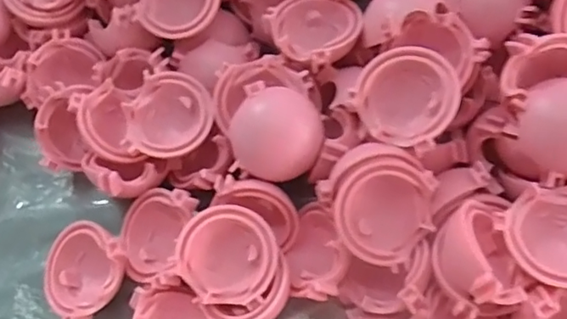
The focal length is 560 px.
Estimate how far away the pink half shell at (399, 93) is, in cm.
16.9
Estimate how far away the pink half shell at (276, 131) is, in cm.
17.7
